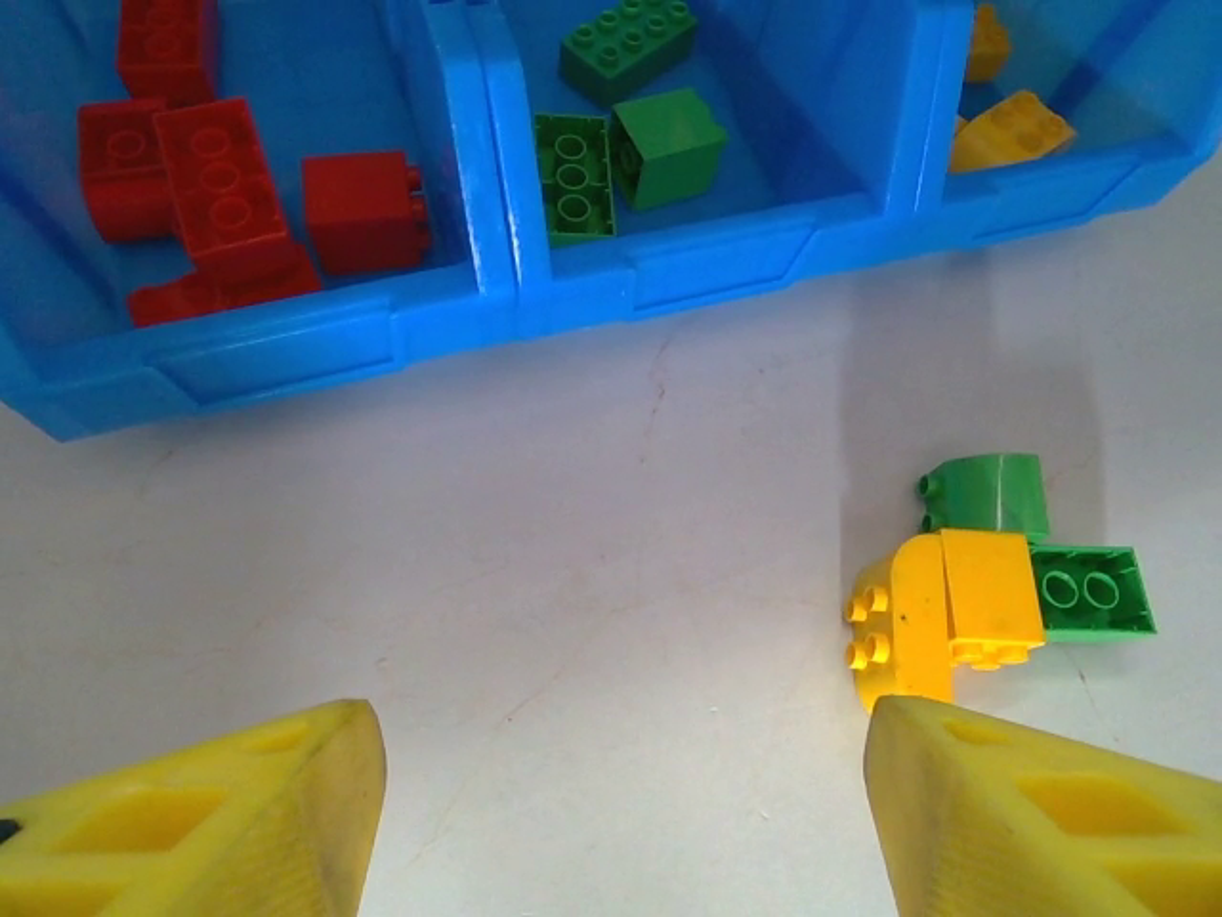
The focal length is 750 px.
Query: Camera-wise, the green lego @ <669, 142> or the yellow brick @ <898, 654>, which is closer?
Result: the yellow brick
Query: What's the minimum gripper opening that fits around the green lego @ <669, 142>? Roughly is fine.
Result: about 5 cm
